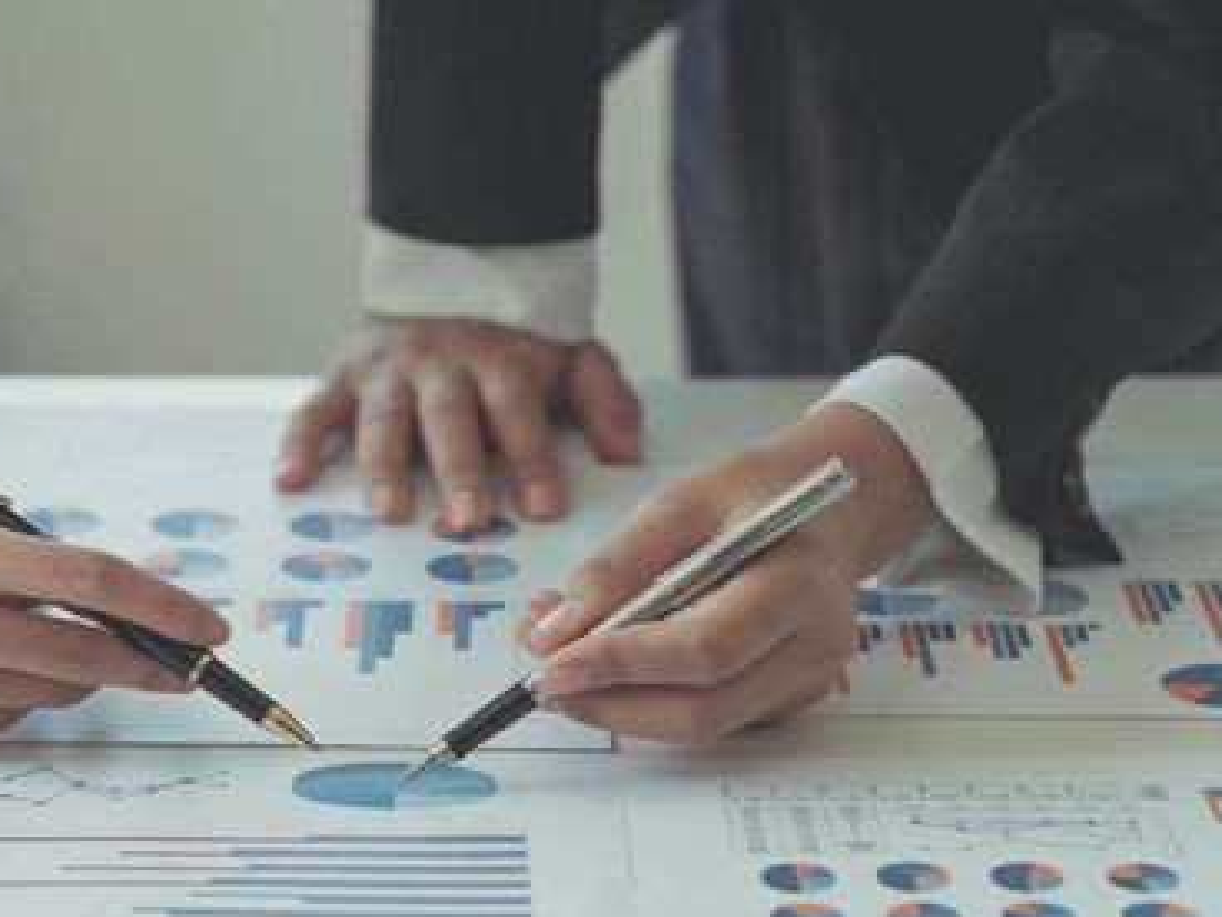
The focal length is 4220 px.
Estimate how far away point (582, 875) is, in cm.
97.4
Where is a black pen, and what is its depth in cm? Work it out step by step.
Position in the image: (659, 603)
Edges: (400, 779), (848, 470)
Span in the image = sqrt((848 - 400)^2 + (779 - 470)^2) = 544 px
Real span ≈ 13.3 cm
Depth = focal length * real span / span in the image = 4220 * 13.3 / 544 = 103.2 cm
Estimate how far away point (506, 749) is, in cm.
102.8
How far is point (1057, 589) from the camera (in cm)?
111.7
